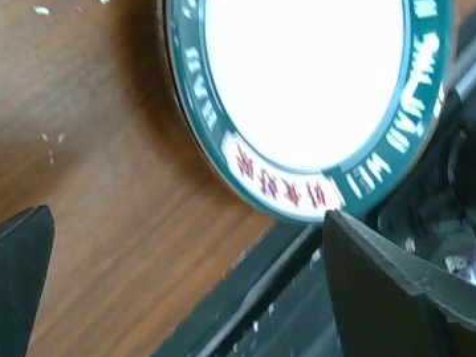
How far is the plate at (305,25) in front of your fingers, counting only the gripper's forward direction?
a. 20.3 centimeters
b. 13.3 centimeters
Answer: b
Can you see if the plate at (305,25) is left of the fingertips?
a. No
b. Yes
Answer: a
